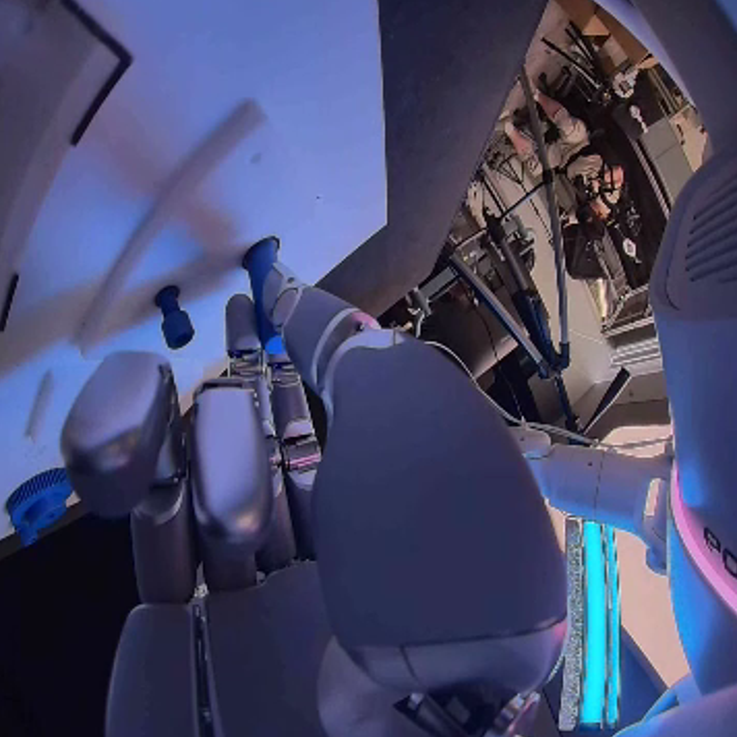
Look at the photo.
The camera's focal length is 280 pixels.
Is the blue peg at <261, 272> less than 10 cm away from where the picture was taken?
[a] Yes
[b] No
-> [b]
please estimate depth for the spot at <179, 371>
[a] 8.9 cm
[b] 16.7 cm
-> [b]
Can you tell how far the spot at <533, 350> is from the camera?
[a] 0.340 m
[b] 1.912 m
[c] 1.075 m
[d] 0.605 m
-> [d]
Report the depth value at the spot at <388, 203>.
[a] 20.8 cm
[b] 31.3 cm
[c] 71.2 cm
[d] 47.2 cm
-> [a]
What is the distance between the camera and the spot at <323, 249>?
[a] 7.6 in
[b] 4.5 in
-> [a]
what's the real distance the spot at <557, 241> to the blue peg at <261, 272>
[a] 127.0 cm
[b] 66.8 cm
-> [b]
